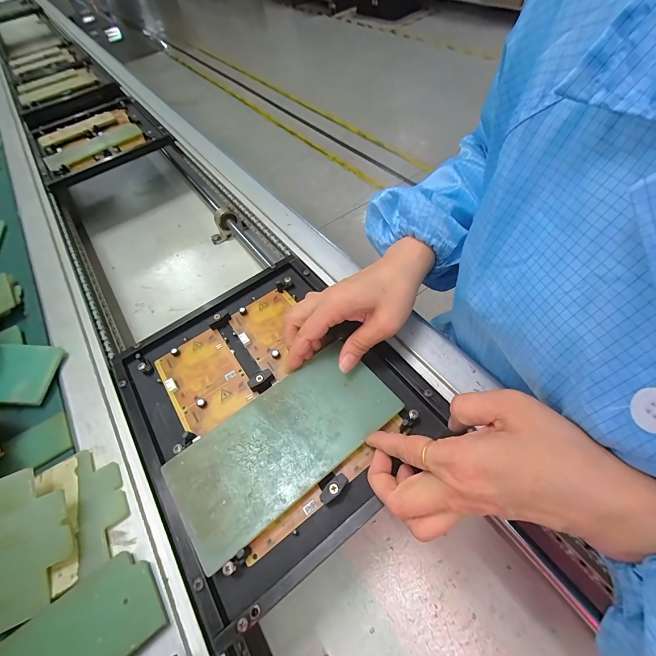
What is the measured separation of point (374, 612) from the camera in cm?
29.1

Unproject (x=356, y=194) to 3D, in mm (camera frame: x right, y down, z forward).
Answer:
(141, -656, 1570)

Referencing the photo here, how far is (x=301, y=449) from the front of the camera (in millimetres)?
260

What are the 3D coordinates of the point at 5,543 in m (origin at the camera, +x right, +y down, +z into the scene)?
(-0.224, 0.150, 0.221)

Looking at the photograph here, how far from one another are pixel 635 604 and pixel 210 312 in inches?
15.23

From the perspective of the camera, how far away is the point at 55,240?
458 millimetres

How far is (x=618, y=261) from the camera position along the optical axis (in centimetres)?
15.8

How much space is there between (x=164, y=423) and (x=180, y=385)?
0.037 meters

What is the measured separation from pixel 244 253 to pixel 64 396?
0.341 metres

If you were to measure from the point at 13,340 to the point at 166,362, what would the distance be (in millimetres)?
192

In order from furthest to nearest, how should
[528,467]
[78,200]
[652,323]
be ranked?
[78,200], [528,467], [652,323]

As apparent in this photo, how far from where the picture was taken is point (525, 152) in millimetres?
186

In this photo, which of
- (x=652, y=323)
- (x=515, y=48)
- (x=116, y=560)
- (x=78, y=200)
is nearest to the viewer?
(x=652, y=323)

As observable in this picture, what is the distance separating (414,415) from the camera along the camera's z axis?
0.268m

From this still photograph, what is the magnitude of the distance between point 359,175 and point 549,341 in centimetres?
166.7

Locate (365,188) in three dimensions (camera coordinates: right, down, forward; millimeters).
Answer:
(188, -696, 1584)

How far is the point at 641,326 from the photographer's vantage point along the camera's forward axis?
0.152m

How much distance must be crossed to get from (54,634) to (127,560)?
0.048 meters

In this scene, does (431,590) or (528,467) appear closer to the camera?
(528,467)

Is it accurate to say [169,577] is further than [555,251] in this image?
Yes

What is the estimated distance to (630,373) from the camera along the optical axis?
0.509ft

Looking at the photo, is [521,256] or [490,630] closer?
[521,256]

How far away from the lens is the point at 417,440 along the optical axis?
0.710 ft
